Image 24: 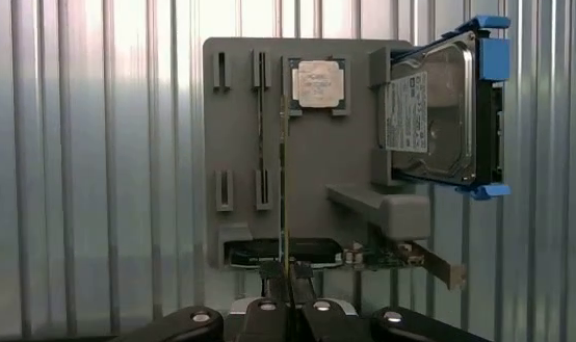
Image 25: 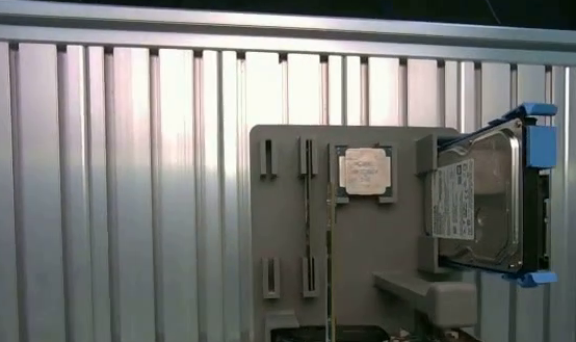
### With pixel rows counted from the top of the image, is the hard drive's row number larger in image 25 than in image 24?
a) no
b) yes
b) yes

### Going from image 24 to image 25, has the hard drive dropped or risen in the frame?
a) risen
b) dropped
b) dropped

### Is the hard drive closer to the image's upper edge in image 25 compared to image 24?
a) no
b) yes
a) no

